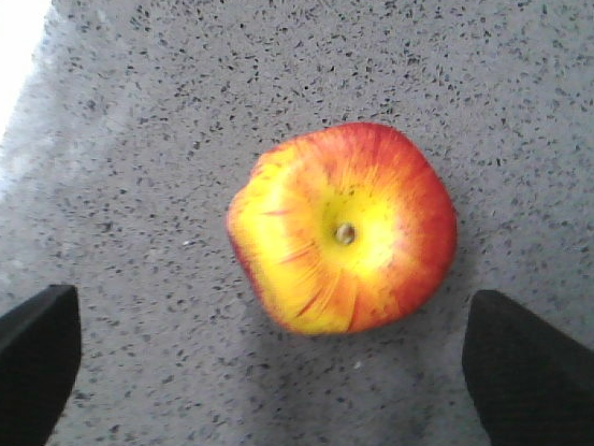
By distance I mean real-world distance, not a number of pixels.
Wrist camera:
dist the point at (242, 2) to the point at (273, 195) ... 0.105 m
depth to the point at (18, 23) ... 0.204 m
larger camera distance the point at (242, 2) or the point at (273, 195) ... The point at (242, 2)
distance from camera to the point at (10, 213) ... 0.205 m
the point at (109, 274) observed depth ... 0.210 m
